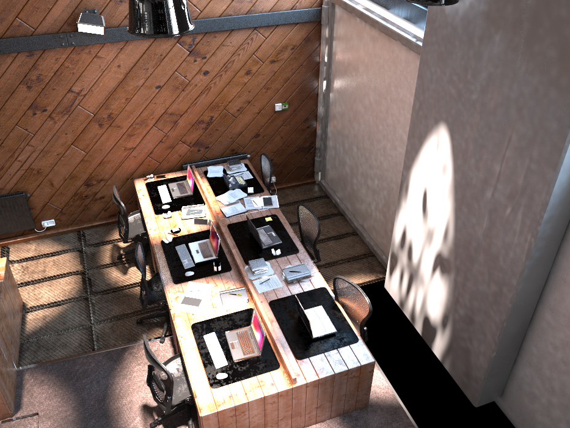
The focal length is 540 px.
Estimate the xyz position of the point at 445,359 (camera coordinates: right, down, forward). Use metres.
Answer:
(1.75, 1.59, 5.93)

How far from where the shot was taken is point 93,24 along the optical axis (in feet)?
20.9

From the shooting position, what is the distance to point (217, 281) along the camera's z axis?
20.2ft

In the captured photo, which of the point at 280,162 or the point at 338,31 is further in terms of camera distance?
the point at 280,162

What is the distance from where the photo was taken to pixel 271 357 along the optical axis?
5286 millimetres

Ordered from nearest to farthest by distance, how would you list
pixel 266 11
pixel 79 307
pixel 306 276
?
1. pixel 306 276
2. pixel 79 307
3. pixel 266 11

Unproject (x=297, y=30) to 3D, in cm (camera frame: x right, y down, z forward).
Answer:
(18, -258, 761)

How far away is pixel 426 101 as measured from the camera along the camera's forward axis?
5.26 meters

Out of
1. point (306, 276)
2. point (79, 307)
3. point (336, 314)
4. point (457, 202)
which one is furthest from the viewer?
point (79, 307)

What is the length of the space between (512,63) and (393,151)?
8.75ft

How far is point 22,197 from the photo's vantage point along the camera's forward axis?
7441mm

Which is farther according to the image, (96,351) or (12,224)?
(12,224)

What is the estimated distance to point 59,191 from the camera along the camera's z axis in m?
7.68

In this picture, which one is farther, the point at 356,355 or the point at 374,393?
the point at 374,393

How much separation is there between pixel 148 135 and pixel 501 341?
208 inches

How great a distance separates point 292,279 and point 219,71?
3.23 metres

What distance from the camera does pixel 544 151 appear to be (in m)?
3.99

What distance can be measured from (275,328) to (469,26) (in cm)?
337

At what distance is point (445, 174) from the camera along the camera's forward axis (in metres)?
5.21

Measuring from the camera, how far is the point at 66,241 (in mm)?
7877

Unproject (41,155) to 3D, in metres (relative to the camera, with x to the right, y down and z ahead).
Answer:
(-3.28, -0.79, 7.30)

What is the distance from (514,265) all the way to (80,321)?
496 cm

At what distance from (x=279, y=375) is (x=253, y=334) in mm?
536
